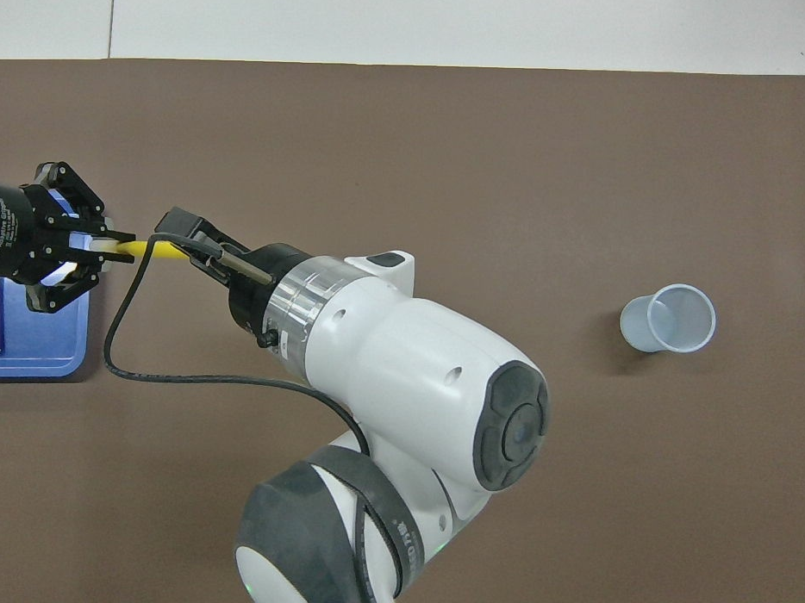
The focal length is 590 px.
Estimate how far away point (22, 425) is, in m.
0.845
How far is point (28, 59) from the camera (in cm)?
93.1
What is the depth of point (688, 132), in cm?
92.5
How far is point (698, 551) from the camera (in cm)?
83.1
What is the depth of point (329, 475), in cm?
35.0
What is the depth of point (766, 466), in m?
0.853
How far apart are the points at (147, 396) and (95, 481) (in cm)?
13.3
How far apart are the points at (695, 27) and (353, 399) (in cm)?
95.1
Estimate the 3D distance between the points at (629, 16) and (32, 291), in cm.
95.5
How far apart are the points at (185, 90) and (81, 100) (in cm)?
16.3
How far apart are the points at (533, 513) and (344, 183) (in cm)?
55.9
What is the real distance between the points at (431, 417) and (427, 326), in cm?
5.3
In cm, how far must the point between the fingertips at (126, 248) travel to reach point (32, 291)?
11.2
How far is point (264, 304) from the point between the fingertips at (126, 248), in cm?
26.2
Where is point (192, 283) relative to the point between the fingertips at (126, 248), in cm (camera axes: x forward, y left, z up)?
28.3, 1.0, -3.2
